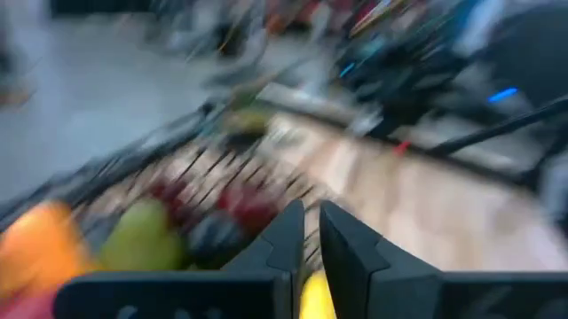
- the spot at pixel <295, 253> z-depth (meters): 0.065
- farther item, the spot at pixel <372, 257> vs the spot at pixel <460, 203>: spot at pixel <460, 203>
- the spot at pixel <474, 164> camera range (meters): 0.557
